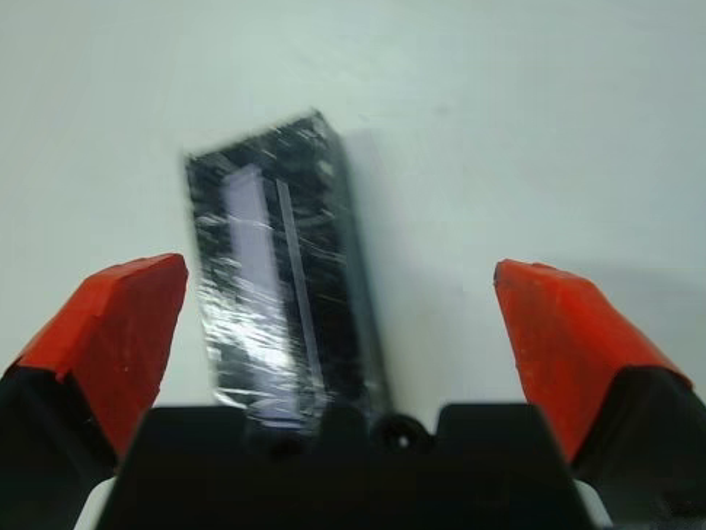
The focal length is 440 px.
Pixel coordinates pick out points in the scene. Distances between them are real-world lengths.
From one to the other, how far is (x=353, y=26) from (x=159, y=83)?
0.326ft

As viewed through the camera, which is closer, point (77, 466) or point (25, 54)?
point (77, 466)

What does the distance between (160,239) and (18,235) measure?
3.49 inches

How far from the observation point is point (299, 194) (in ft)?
0.561

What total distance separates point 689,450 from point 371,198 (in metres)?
0.140

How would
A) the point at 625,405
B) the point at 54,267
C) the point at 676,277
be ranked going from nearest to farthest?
the point at 625,405 → the point at 676,277 → the point at 54,267

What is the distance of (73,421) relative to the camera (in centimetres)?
7.4

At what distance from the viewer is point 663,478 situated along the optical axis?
6.7 cm

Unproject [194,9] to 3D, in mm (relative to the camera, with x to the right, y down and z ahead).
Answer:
(-77, -123, 222)

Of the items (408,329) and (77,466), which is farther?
(408,329)

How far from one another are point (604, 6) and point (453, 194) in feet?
0.293

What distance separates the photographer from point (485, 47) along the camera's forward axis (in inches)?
7.27

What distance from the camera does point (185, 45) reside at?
221 millimetres

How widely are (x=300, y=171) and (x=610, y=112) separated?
118mm

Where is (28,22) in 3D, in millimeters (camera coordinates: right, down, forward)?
(-178, -133, 246)

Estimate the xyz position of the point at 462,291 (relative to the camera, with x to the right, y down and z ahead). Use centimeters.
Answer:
(4.3, 1.1, 17.4)

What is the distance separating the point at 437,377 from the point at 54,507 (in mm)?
133

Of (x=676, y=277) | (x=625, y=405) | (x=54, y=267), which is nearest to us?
(x=625, y=405)

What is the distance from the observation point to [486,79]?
18.3cm

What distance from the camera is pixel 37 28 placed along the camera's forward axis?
0.244 m

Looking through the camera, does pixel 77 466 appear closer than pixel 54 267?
Yes

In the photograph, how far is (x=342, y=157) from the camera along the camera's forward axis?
19.0 centimetres

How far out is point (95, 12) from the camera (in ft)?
0.776
